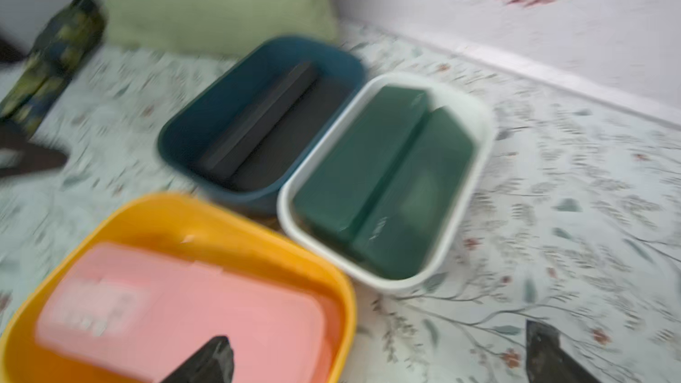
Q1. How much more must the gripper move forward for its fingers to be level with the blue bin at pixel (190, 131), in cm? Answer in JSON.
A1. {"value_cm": 28.1}

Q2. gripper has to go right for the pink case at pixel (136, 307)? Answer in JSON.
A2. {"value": false}

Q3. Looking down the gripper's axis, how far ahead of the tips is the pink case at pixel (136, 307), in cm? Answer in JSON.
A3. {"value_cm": 11.1}

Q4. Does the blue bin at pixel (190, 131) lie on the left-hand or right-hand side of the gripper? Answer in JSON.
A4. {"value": "left"}

